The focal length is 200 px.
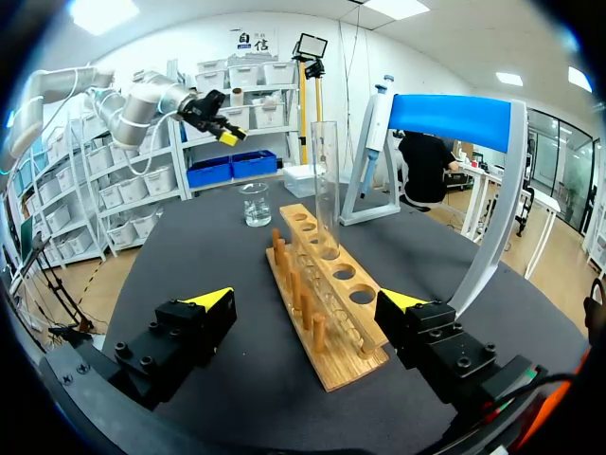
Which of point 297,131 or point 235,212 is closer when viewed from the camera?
point 235,212

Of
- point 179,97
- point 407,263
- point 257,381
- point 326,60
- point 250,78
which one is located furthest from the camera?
point 326,60

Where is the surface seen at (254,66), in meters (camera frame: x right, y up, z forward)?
(-0.475, 1.396, 1.357)

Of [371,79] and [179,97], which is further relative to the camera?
[371,79]

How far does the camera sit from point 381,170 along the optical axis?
2.81 meters

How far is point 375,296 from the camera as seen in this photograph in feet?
0.47

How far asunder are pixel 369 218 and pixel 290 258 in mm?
221

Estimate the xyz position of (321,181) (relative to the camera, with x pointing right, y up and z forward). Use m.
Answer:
(0.011, 0.031, 0.153)

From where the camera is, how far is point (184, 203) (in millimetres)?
608

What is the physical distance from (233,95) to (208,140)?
0.45 metres

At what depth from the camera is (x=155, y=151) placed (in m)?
1.33

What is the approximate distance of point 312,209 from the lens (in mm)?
493

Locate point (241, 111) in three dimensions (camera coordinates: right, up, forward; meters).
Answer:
(-0.543, 0.922, 1.426)

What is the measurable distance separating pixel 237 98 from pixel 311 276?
1598 millimetres

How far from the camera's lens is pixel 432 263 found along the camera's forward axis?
0.28m

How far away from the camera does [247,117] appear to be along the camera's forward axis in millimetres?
1481

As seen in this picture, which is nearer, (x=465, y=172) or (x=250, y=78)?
(x=465, y=172)

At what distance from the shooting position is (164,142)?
4.706 ft

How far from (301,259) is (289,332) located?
0.389 feet

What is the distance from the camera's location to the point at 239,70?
4.374ft

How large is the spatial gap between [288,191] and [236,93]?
4.019 feet

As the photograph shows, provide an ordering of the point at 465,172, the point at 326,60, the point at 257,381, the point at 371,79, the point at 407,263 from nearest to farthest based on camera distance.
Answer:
1. the point at 257,381
2. the point at 407,263
3. the point at 465,172
4. the point at 326,60
5. the point at 371,79

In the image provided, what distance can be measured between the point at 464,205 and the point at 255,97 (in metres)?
3.08
